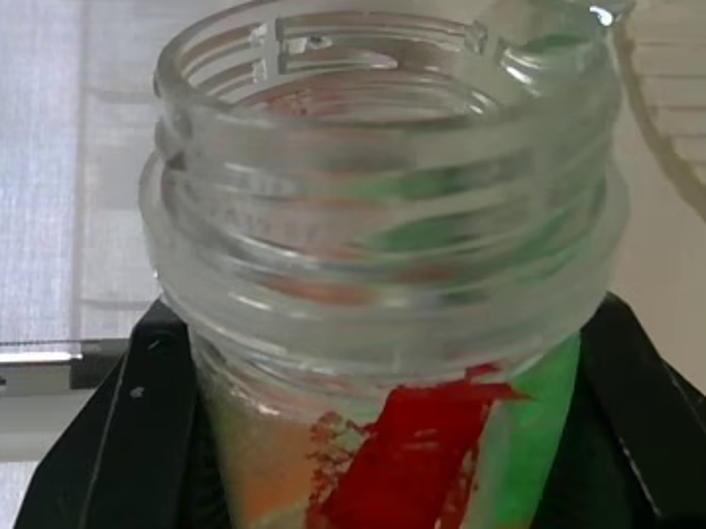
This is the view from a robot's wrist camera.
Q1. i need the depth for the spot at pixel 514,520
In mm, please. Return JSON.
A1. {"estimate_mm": 70}

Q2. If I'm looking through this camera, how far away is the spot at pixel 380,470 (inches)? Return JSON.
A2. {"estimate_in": 2.5}

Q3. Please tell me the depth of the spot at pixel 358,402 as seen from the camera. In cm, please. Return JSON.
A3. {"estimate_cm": 6.0}

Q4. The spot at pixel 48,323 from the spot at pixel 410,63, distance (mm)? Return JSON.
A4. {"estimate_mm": 757}

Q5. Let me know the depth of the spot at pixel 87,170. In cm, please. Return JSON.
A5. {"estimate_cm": 80.3}

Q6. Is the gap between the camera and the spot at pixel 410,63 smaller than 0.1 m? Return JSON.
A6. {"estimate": true}

